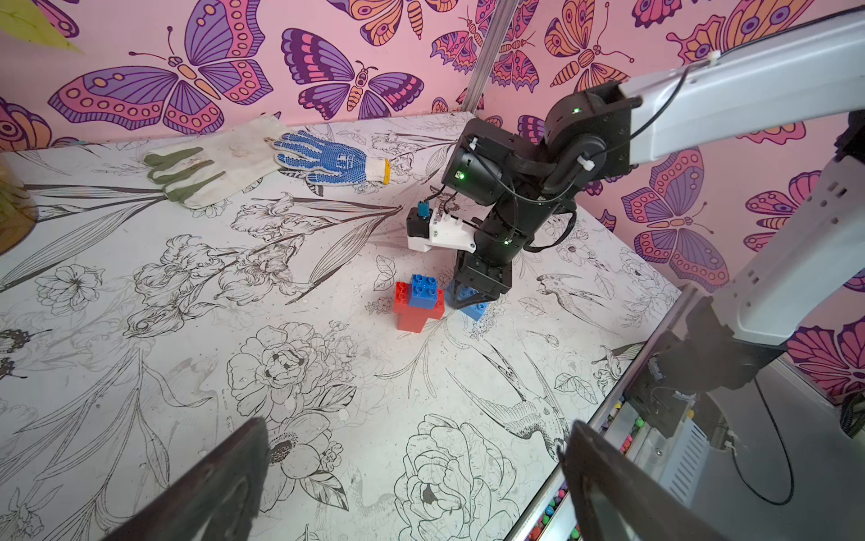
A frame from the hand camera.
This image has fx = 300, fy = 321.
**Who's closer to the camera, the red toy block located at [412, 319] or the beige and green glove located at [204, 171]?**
The red toy block

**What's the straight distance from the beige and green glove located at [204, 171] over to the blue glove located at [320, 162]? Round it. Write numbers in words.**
Nineteen centimetres

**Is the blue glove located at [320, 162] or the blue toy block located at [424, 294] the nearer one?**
The blue toy block

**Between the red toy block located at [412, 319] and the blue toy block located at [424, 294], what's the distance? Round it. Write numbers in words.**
Four centimetres

